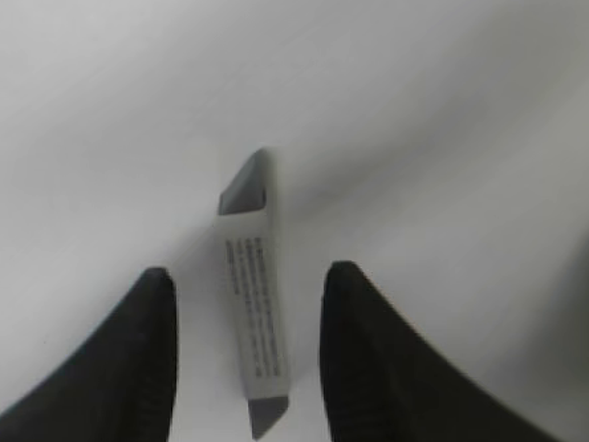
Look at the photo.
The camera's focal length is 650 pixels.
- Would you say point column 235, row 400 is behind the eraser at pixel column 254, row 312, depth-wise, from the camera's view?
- yes
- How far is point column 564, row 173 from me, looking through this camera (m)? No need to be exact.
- ~0.14 meters
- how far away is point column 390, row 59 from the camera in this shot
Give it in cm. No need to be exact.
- ~13 centimeters
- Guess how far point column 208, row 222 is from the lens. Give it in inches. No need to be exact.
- ~6 inches
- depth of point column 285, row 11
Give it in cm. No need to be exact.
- ~12 centimeters
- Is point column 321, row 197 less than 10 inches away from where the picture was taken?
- yes
